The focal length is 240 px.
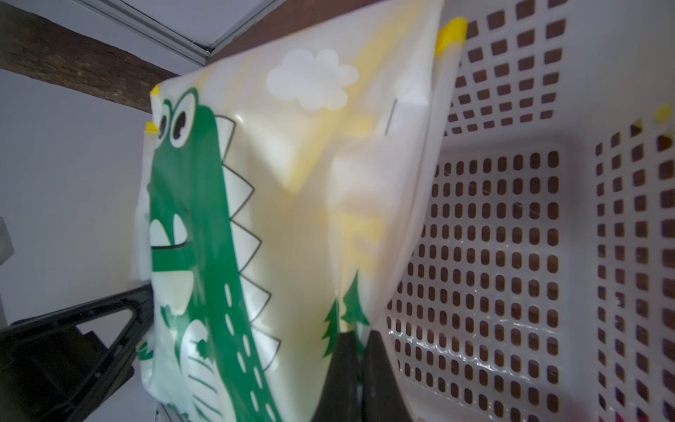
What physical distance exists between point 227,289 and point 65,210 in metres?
0.56

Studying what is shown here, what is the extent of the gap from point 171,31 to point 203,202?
61.9 centimetres

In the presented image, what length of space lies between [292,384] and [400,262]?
61 mm

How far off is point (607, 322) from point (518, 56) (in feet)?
0.43

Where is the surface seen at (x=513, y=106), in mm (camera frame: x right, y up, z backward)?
(103, 60, -143)

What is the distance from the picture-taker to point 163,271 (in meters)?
0.14

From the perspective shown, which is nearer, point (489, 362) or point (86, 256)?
point (489, 362)

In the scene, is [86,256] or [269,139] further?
[86,256]

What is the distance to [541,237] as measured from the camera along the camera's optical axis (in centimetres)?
15.7

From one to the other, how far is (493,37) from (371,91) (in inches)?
2.78

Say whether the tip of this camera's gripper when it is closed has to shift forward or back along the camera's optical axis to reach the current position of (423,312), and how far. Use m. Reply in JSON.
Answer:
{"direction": "forward", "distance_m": 0.105}

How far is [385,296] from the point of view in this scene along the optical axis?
8.3 cm

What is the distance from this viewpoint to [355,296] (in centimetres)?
8.0

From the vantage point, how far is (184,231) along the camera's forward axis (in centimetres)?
12.3

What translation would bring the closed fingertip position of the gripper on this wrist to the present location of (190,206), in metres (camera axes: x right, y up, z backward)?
(-0.080, 0.054, -0.020)

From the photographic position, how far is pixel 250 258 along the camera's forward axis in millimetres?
93

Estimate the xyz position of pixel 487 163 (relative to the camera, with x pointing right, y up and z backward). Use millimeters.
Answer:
(110, 35, -181)

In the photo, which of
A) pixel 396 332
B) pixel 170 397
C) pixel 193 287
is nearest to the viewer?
pixel 193 287

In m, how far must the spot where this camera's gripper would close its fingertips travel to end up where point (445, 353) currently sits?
0.13

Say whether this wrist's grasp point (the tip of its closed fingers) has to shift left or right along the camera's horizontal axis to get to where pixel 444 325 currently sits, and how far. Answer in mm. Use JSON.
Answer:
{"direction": "right", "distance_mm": 75}

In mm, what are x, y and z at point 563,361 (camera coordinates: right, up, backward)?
(135, -85, -145)

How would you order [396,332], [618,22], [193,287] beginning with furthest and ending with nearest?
[396,332]
[193,287]
[618,22]

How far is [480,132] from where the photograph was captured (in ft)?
0.57

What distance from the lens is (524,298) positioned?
0.523 ft

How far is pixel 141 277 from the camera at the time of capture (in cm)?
15.9

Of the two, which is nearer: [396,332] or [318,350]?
[318,350]

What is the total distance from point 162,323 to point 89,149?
0.51 metres
